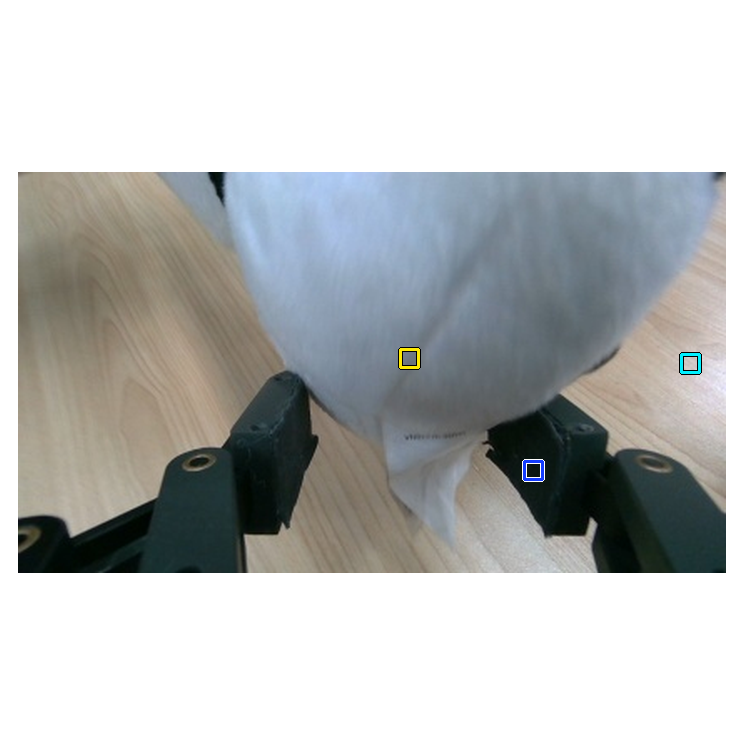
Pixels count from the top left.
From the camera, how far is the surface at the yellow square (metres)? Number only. 0.069
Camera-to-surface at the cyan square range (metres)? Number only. 0.196
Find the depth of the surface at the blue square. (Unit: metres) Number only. 0.079
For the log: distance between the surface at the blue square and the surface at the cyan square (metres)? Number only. 0.183
